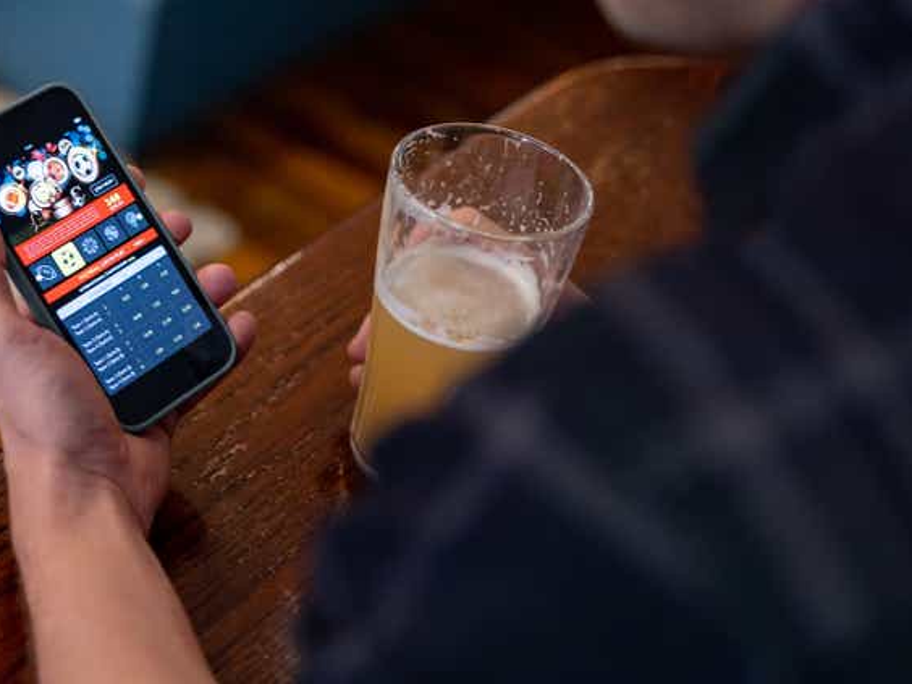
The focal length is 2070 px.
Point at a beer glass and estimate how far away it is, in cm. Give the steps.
Location: (461, 262)
Edge pixels: (361, 466), (529, 136)
Size in the image = √((529 - 361)² + (466 - 136)²) = 370 px
Physical size ≈ 13.8 cm
Depth = focal length × physical size / size in the image = 2070 × 13.8 / 370 = 77.2 cm
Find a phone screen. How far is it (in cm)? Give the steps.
Location: (94, 251)
Edge pixels: (4, 115), (185, 390)
Size in the image = √((185 - 4)² + (390 - 115)²) = 329 px
Physical size ≈ 12.7 cm
Depth = focal length × physical size / size in the image = 2070 × 12.7 / 329 = 79.9 cm
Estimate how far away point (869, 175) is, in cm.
49.8
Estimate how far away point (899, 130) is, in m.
0.501
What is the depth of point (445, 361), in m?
0.757
